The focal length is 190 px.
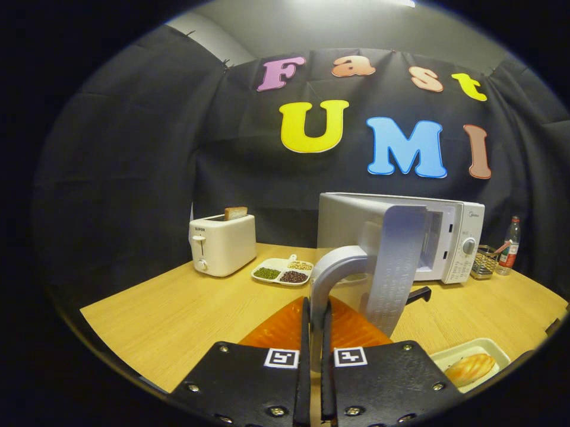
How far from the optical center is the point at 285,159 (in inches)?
31.35

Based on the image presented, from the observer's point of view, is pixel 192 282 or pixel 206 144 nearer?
pixel 192 282

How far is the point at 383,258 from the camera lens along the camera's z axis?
0.321 ft

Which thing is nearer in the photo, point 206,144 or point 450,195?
point 450,195

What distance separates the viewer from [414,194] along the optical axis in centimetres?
63.1

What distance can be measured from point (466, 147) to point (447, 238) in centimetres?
58.8

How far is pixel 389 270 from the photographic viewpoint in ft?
0.32

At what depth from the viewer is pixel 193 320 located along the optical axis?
0.26 metres

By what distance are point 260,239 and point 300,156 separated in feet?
1.47

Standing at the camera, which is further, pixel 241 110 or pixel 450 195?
pixel 241 110

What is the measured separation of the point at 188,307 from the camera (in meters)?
0.29

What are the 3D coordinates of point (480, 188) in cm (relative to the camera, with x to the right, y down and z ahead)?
(82.5, -14.3, 50.8)

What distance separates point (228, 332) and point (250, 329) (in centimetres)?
3.7

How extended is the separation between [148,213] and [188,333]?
2.127ft

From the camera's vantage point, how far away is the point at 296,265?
549mm

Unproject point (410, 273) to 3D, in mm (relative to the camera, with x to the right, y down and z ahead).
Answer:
(77, 44, 98)

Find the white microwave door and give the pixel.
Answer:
[396,267]

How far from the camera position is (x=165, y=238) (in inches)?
29.66
